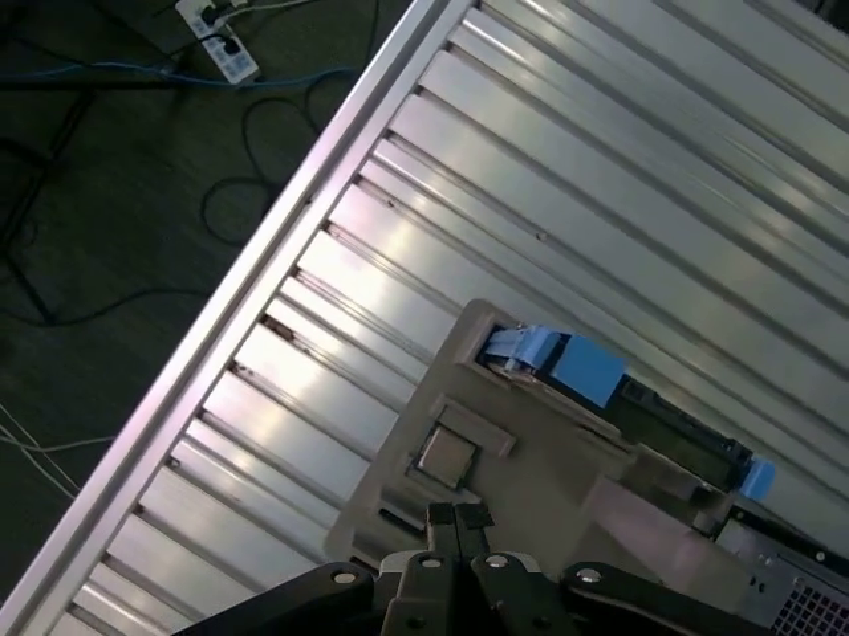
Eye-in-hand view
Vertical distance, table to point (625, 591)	27.1cm
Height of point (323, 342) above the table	0.0cm
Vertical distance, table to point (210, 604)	0.0cm
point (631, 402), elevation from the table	15.4cm
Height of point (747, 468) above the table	15.7cm
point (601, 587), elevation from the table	26.9cm
